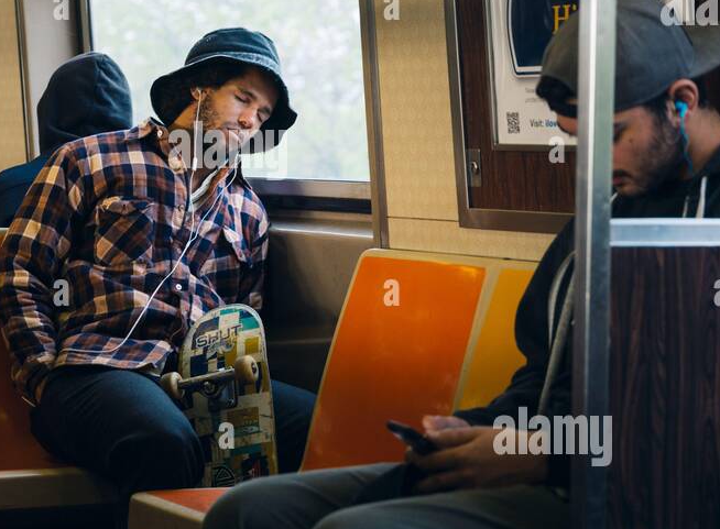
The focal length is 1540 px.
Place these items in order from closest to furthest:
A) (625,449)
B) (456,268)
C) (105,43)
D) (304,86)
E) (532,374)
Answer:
(625,449)
(532,374)
(456,268)
(304,86)
(105,43)

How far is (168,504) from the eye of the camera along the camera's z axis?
10.0ft

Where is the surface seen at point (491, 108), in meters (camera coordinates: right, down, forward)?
(0.30, -0.36, 3.56)

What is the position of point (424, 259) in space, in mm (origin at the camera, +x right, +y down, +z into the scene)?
(141, -13, 3410)

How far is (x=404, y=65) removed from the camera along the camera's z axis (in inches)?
148

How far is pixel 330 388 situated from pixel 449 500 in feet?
3.41

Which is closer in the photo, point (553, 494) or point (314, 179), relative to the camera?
point (553, 494)

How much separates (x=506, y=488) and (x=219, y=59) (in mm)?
1544

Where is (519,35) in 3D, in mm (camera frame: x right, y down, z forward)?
(356, -514, 3471)

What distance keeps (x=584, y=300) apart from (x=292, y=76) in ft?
7.73

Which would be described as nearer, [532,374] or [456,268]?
[532,374]

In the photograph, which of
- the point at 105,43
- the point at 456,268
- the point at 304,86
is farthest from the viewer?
the point at 105,43

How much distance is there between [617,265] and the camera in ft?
7.46

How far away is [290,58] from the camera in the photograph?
14.6 ft

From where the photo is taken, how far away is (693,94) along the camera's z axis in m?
2.72

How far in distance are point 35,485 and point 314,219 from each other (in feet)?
4.61

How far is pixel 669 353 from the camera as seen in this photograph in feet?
7.64

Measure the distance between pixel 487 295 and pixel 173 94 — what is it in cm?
101

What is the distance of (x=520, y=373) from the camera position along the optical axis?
112 inches

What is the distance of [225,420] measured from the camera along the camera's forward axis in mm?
3435

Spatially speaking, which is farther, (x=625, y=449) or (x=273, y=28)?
(x=273, y=28)

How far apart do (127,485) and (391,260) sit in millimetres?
782

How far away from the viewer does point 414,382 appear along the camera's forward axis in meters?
3.33
